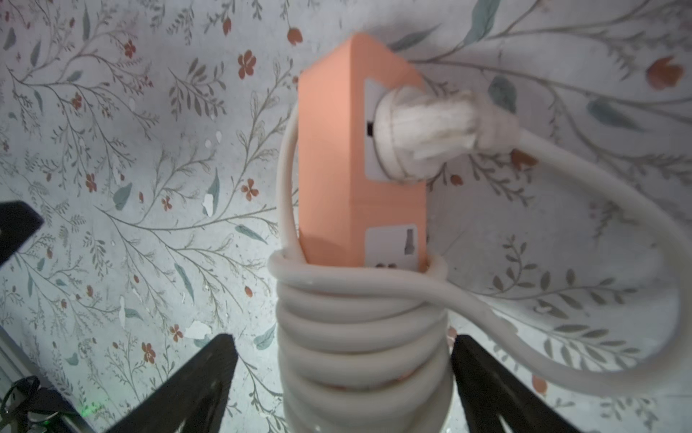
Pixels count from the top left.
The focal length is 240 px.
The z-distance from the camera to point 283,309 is 87 mm.
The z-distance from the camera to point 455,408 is 133 mm.
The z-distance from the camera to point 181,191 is 197 mm.
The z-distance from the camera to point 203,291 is 196 mm.
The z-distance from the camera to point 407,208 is 99 mm.
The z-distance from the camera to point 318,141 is 95 mm.
